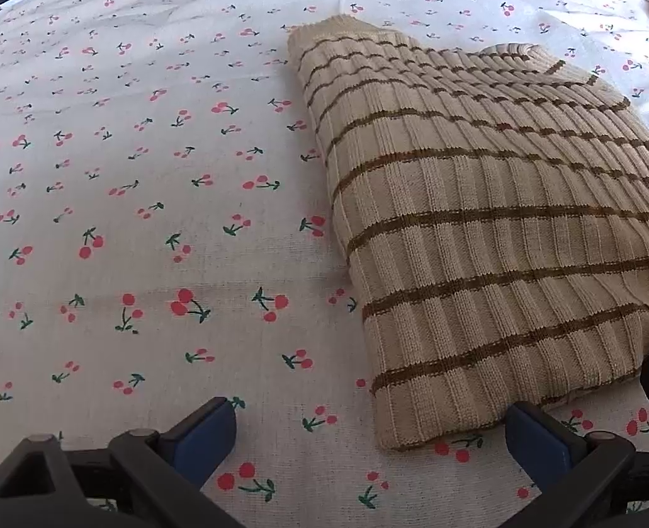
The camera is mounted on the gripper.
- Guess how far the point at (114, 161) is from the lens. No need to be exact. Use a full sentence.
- Seen from the camera, the point at (114, 161) lies at a depth of 262 millimetres.
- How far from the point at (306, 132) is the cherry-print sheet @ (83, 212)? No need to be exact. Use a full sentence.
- Between the cherry-print sheet @ (83, 212) and the point at (306, 132), the distance is 135 millimetres.
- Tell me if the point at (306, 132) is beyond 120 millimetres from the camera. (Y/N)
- Y
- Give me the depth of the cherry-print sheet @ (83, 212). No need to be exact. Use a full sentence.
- The distance between the lens and the cherry-print sheet @ (83, 212) is 232 millimetres.
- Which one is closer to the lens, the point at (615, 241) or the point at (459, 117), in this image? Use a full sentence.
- Weighing the point at (615, 241) against the point at (459, 117) for camera distance, the nearer is the point at (615, 241).
